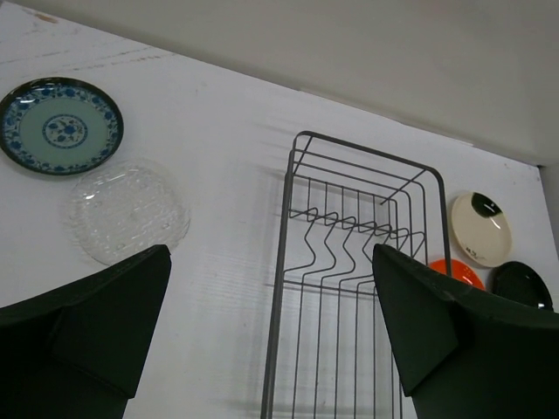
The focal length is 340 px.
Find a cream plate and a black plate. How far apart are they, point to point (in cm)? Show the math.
Cream plate: pixel (480, 224), depth ≈ 67.8 cm
Black plate: pixel (517, 283), depth ≈ 66.5 cm
Difference across the image ≈ 13.2 cm
Depth difference = 67.8 - 66.5 = 1.3 cm
Distance = √(difference across the image² + depth difference²) = √(13.2² + 1.3²) = 13.3 cm
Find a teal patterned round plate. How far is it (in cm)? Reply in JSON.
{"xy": [61, 127], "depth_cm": 46.4}
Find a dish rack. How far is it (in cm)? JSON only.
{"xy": [354, 196], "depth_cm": 59.9}
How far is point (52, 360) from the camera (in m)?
0.074
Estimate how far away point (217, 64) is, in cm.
58.7
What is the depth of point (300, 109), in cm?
62.0
